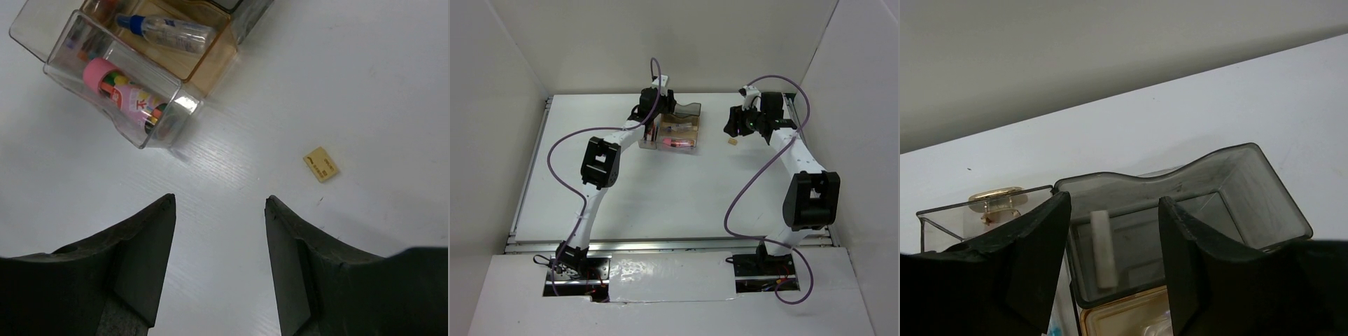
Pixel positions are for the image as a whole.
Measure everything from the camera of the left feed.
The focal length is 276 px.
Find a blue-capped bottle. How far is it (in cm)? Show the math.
Location: (168, 32)
Opposite edges: (161, 44), (168, 17)
Apparent size = √((168 − 161)² + (44 − 17)²) = 28 px
Physical size ≈ 3.1 cm
Distance from the camera = focal length × physical size / apparent size = 276 × 3.1 / 28 = 30.6 cm
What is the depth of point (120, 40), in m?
0.302
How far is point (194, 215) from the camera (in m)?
0.324
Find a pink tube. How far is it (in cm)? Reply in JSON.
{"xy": [123, 87], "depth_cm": 30.7}
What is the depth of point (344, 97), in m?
0.298
